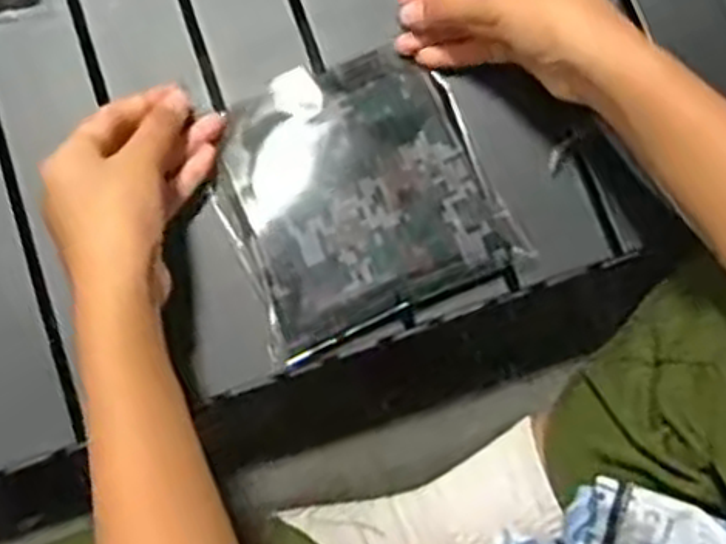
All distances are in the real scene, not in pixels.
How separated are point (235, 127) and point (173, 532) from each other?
227mm

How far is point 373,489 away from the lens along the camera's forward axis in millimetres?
571

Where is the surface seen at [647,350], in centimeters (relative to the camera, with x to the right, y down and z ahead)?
(14.4, 3.9, 50.5)

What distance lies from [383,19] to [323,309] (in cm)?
16.6

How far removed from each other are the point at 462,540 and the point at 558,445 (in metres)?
0.074

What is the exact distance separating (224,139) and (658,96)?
0.222 m

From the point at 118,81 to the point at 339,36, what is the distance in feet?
0.401

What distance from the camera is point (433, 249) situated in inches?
19.70

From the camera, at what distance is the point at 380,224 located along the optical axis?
0.505m

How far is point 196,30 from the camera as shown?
0.537 meters

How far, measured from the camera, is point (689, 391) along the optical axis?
0.479 meters

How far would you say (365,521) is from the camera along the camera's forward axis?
555 millimetres

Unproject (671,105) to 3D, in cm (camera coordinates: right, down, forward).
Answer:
(13.6, -7.4, 43.5)

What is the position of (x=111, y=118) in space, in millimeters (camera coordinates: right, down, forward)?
(-125, -77, 487)

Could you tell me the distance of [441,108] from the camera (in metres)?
0.524

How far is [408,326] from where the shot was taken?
0.515 meters

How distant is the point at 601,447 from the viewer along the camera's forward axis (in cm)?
51.1
